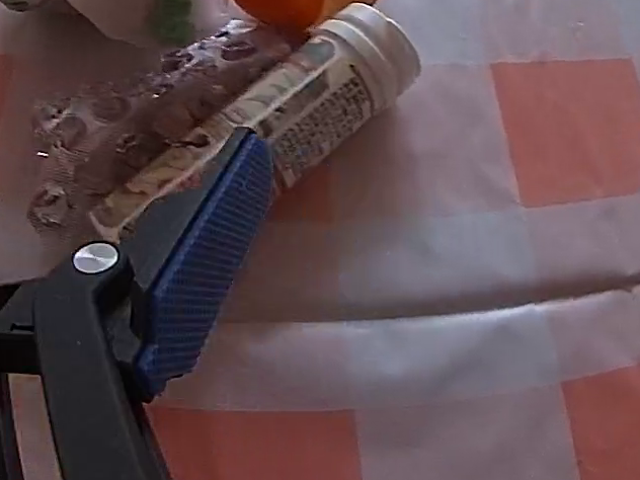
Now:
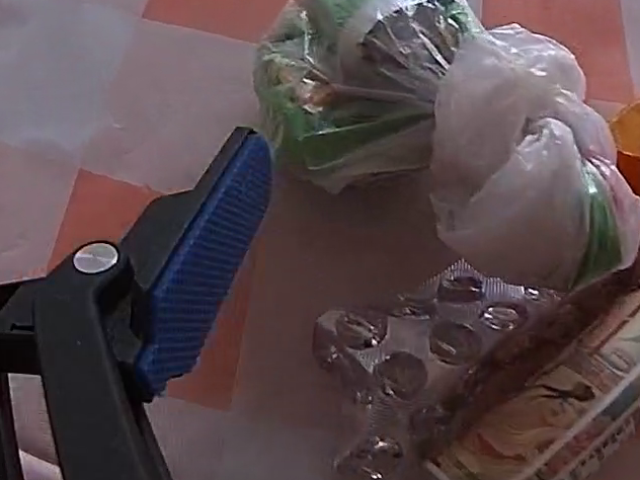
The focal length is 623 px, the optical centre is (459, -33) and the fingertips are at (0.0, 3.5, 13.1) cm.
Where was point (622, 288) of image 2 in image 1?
[261, 66]
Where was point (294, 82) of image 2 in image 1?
out of view
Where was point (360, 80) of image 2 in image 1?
out of view
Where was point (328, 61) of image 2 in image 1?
out of view
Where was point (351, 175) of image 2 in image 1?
out of view
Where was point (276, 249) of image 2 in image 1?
[23, 71]
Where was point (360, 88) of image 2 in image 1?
out of view
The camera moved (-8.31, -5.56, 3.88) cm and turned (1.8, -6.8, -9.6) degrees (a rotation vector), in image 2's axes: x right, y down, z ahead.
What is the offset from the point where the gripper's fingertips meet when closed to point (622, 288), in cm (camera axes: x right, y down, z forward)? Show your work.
Match in image 1: (261, 66)
Lens distortion: too large to triangulate
Depth ≈ 14.0 cm
Right of the camera ≈ 4.1 cm
Down from the camera ≈ 8.2 cm
From the fingertips = (right, down, depth) − fingertips = (4.1, 8.2, 14.0) − (0.0, 3.5, 13.1) = (4.1, 4.7, 0.9) cm
Would the fingertips close on that exact spot? no
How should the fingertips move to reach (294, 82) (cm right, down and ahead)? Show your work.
Match in image 1: out of view, so can't triangulate
Depth ≈ 14.3 cm
Right of the camera = (x − centre x) × depth / focal length = (294 − 459) × 14.3 / 623 = -3.8 cm
Down from the camera = (y − centre y) × depth / focal length = (82 − (-33)) × 14.3 / 623 = 2.6 cm
From the fingertips = (right, down, depth) − fingertips = (-3.8, 2.6, 14.3) − (0.0, 3.5, 13.1) = (-3.8, -0.9, 1.2) cm
Would the fingertips close on that exact spot? maybe
